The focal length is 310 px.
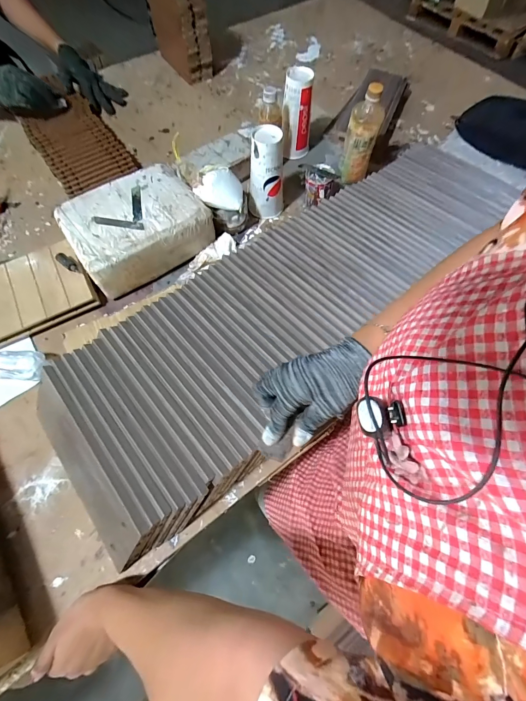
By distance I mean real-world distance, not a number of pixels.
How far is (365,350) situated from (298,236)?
321 millimetres

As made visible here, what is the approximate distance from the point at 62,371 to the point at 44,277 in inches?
10.51

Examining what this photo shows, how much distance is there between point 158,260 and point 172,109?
62.4cm

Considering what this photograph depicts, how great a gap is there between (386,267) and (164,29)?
1.00 m

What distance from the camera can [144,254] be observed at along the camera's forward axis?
23.25 inches

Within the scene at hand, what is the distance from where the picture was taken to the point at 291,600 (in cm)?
108.5

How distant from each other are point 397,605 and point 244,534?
118.2cm

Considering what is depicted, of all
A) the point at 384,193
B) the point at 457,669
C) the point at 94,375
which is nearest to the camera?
the point at 457,669

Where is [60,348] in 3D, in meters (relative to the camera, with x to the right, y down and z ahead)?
(-0.393, -0.004, 0.598)

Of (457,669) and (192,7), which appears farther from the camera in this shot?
(192,7)

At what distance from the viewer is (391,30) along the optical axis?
1064 mm

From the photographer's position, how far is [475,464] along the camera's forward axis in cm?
14.5

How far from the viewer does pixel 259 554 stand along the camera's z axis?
117.0 cm

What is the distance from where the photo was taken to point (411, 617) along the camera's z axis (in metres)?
0.17

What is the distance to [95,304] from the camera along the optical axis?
62.6cm

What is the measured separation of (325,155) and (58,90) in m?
0.79

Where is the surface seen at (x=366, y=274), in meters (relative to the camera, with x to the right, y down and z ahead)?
(0.178, -0.130, 0.519)

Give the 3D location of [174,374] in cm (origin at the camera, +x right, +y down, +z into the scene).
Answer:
(-13.1, 3.6, 45.8)

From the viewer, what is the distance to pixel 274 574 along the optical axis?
1136 mm

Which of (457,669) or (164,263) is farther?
(164,263)

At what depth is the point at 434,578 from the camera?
0.498 ft

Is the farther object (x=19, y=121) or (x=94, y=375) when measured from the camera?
(x=19, y=121)

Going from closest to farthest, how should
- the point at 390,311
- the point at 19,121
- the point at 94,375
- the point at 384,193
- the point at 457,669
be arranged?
the point at 457,669
the point at 390,311
the point at 94,375
the point at 384,193
the point at 19,121
